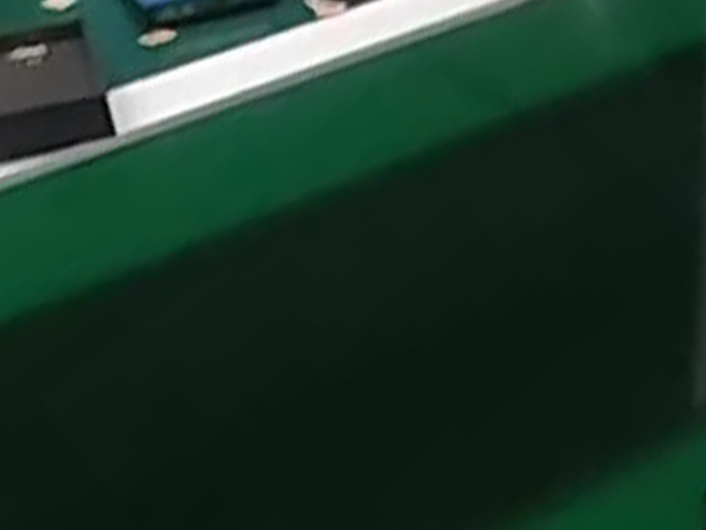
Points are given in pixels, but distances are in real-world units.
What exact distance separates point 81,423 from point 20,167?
15.8 cm

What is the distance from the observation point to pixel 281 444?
0.742 metres

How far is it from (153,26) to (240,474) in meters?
0.234

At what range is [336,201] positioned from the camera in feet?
2.367

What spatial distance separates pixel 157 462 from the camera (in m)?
0.753

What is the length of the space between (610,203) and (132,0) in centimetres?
34.5

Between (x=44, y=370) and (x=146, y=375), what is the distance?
0.170 ft

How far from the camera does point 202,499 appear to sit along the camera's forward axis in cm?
74.9

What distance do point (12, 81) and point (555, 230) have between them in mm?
390

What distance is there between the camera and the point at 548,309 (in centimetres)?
97.3

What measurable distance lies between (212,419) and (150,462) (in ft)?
0.130

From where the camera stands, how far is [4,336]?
753 millimetres

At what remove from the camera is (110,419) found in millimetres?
753

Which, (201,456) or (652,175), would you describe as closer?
(201,456)

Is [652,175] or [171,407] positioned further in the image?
[652,175]

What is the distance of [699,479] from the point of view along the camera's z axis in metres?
0.448

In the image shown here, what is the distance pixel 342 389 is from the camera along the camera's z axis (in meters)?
0.739

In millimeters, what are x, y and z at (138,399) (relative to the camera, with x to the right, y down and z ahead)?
(-109, 69, 752)

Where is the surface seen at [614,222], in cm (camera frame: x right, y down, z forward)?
(17.5, -2.8, 95.0)

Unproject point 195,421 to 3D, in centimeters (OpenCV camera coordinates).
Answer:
(-8.0, 8.0, 75.0)
